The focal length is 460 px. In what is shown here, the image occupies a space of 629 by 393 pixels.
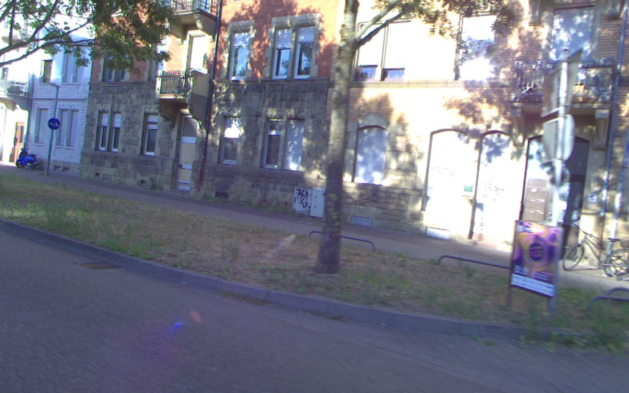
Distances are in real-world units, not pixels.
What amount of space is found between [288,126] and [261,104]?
161 centimetres

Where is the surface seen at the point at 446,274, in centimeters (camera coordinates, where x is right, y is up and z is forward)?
(248, -142, 861)

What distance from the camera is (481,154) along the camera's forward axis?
14.3 metres

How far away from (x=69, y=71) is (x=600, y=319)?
2926cm

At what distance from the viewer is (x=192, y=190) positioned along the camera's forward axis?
21.1 metres

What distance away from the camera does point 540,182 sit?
13.3m

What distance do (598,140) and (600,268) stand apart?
140 inches

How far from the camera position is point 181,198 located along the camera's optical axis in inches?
808

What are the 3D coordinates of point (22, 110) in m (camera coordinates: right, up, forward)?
(-17.59, 5.02, 29.21)

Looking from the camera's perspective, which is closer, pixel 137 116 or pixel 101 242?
pixel 101 242

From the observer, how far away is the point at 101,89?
25306mm

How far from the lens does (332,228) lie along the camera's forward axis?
6829 mm

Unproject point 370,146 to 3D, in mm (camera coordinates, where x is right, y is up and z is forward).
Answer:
(2008, 1718, 16527)

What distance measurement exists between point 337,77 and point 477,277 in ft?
14.5

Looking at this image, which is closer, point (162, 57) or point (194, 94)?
point (162, 57)

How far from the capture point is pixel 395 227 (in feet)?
51.1

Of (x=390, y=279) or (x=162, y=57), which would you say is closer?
(x=390, y=279)

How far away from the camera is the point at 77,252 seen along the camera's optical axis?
7.74 m

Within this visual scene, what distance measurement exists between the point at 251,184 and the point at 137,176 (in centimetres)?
737

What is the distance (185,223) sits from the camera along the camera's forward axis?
1182cm

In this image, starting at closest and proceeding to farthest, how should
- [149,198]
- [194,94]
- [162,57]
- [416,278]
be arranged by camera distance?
[416,278] → [162,57] → [149,198] → [194,94]

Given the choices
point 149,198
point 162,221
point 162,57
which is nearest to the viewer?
point 162,221

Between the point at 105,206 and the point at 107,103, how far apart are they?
1280cm
